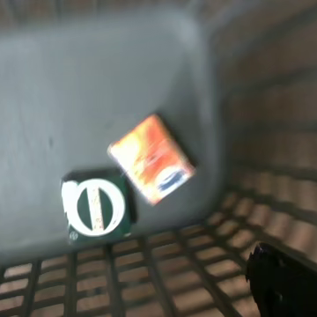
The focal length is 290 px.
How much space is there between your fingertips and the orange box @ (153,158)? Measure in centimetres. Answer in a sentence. The gap from the gripper tips to the orange box @ (153,158) is around 20.6 cm.
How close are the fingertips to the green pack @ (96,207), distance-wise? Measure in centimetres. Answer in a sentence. Right now, the green pack @ (96,207) is 19.6 cm from the gripper tips.
